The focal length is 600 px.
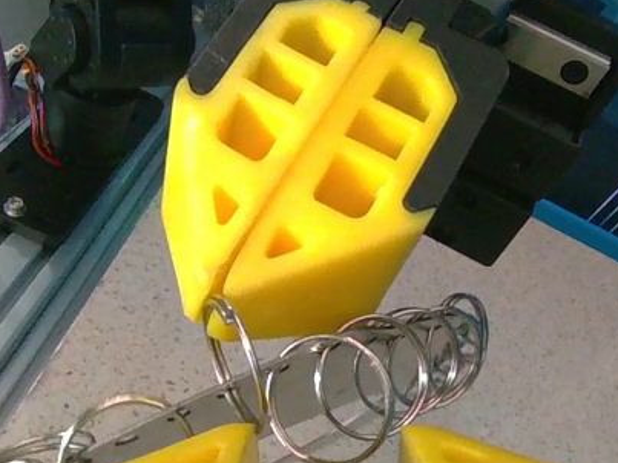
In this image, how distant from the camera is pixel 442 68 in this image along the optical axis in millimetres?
112

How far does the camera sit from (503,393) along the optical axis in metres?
0.48

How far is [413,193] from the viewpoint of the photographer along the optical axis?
0.10 metres

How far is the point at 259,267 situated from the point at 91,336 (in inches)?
11.88

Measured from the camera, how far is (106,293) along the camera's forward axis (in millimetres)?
390

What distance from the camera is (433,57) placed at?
11.3 centimetres

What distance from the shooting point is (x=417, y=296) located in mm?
522

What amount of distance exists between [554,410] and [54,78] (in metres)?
0.46

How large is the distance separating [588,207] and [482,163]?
706 millimetres

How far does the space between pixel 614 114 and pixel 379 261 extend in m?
0.71

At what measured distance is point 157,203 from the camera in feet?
1.52

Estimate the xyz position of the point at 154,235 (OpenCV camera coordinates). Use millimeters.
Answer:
(-113, 3, 440)

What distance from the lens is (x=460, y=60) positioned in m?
0.11

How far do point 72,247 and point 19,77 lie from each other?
0.17 metres

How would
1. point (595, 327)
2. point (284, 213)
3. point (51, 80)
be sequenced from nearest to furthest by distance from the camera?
point (284, 213), point (51, 80), point (595, 327)

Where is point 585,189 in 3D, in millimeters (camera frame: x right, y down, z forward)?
(356, -54, 764)

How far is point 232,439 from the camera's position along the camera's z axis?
0.08 metres

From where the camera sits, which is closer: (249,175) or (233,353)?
(249,175)

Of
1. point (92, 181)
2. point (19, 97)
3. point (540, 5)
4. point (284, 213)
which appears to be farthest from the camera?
point (19, 97)

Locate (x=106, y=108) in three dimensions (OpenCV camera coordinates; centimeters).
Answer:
(-13.5, -8.3, 40.4)

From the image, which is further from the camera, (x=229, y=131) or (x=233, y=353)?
(x=233, y=353)

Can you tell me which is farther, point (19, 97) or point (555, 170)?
point (19, 97)

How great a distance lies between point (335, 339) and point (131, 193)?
0.38m
